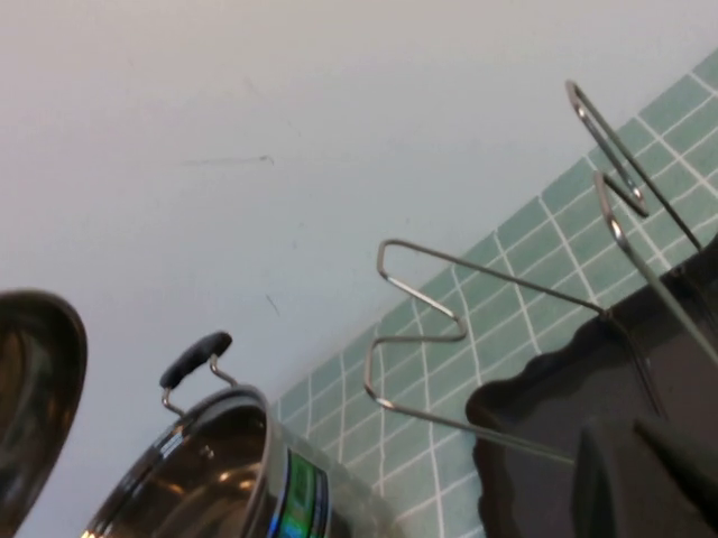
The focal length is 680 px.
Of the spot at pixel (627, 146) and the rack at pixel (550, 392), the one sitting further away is the spot at pixel (627, 146).
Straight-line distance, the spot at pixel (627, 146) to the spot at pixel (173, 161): 15.1 inches.
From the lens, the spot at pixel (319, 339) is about 27.8 inches away.
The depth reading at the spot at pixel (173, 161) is 23.1 inches.
